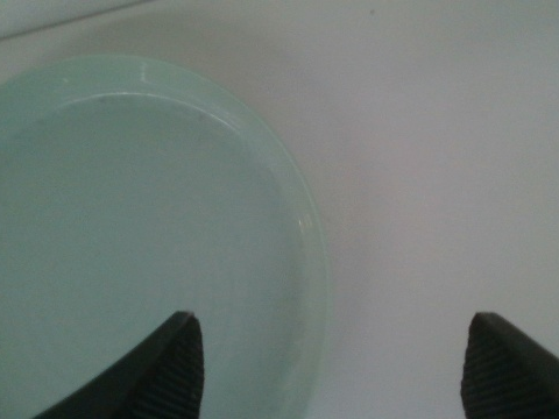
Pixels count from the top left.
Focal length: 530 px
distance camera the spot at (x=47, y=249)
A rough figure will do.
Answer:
9 in
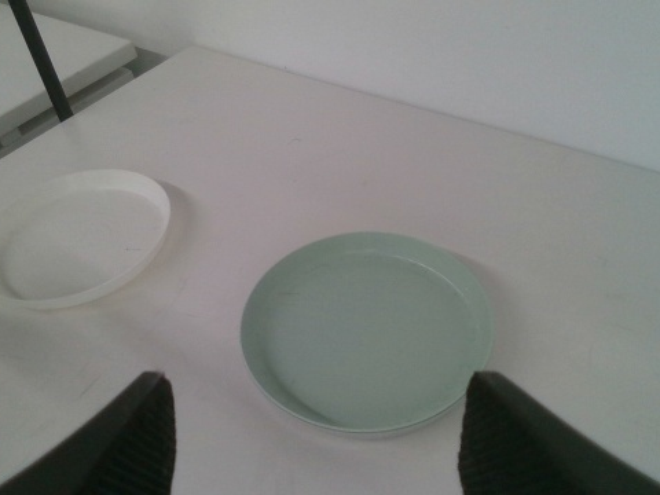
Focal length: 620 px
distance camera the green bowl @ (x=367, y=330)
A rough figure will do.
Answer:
19 in
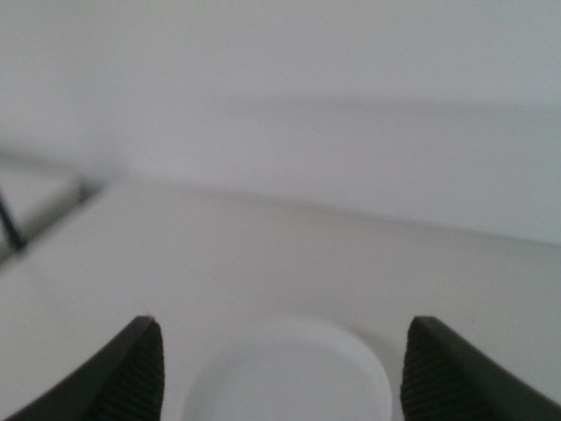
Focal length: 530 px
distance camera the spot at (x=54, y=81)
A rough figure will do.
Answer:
35 in
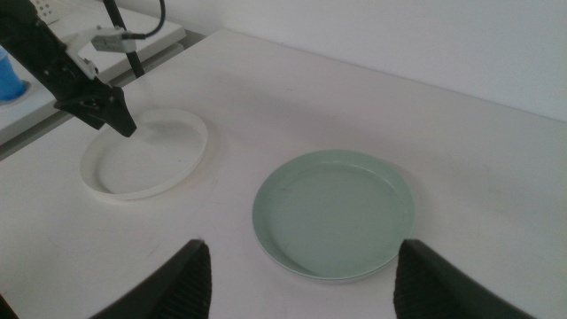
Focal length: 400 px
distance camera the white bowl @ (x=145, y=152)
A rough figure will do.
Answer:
24 in
